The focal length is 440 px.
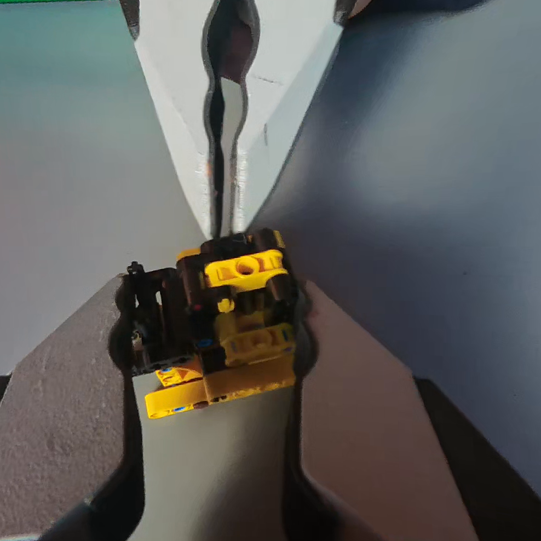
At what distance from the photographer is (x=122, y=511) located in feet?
0.214

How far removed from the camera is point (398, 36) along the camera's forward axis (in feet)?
0.922

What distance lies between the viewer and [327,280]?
19.3 centimetres

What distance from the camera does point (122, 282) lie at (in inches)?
4.78

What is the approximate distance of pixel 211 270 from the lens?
124 millimetres

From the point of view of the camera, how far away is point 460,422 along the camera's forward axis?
84mm

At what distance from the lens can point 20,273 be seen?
0.186 meters

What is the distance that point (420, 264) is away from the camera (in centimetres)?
20.0

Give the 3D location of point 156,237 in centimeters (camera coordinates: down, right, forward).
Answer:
(-1.4, -5.3, 20.0)

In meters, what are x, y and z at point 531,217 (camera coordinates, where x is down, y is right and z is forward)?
(-0.021, 0.113, 0.216)

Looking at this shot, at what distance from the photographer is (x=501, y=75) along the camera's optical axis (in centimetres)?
26.6

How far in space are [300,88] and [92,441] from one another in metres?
0.110

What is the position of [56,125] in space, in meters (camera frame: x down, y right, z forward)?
(-0.077, -0.116, 0.235)
